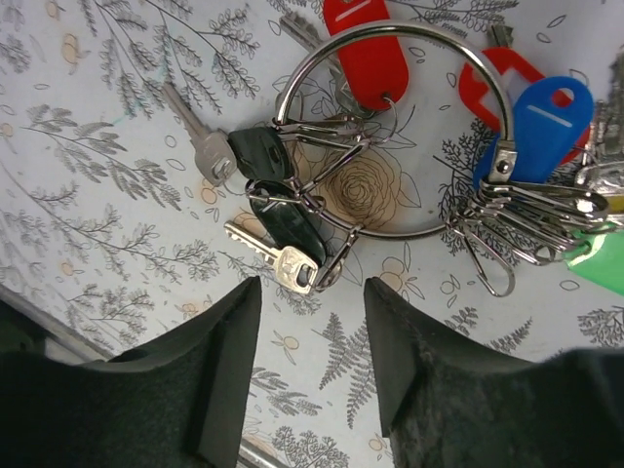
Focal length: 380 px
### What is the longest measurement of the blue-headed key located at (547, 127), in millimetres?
31 millimetres

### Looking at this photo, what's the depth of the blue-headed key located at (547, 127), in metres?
0.121 metres

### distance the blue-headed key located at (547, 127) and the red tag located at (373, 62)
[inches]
2.5 inches

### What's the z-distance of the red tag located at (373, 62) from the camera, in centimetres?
13.9 centimetres

